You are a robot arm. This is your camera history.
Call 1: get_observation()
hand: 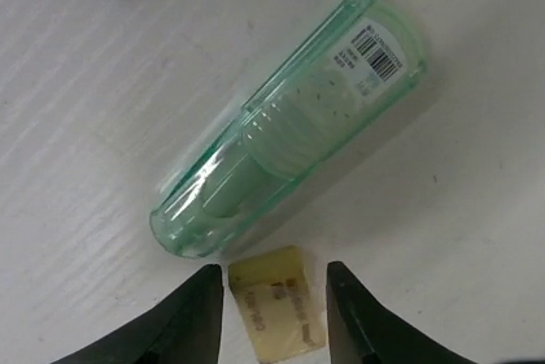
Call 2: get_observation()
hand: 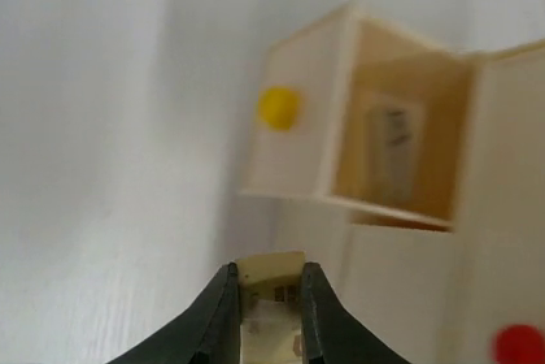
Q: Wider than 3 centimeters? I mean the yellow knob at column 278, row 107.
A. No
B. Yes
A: A. No
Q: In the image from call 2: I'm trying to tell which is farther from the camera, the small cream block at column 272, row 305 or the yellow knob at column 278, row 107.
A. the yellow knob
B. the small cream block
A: A. the yellow knob
